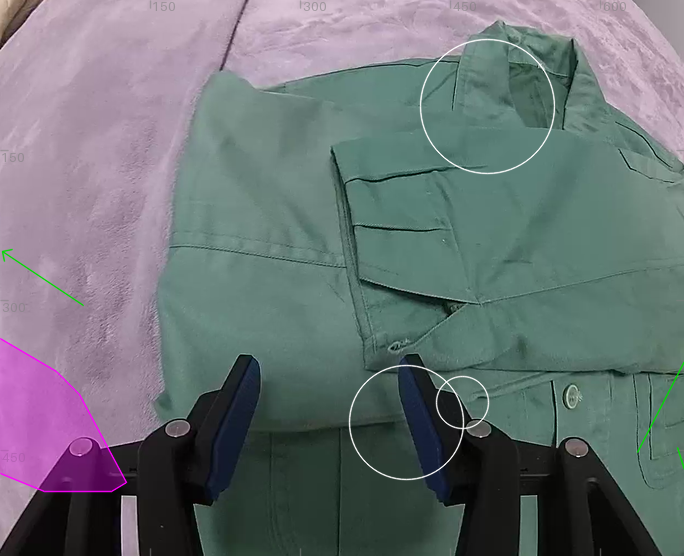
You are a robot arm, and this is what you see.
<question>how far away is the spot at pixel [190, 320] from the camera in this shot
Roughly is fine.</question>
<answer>0.17 m</answer>
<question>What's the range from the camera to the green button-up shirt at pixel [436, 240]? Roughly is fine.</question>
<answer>0.19 m</answer>
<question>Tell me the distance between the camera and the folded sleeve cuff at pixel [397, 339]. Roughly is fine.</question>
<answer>0.18 m</answer>
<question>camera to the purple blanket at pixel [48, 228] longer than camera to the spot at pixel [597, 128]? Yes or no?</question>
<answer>no</answer>
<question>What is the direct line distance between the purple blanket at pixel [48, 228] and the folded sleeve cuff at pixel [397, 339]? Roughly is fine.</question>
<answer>0.24 m</answer>
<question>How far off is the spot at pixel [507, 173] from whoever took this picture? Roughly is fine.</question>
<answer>0.20 m</answer>
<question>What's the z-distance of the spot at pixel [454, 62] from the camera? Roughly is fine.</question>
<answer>0.22 m</answer>
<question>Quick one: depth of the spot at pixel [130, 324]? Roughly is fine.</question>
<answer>0.16 m</answer>
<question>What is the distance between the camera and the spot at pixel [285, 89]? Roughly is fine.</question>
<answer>0.22 m</answer>
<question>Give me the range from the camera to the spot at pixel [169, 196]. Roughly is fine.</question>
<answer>0.18 m</answer>
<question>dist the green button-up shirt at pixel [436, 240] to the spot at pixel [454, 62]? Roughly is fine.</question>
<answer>0.16 m</answer>
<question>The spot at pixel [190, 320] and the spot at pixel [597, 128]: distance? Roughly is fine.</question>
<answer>0.36 m</answer>
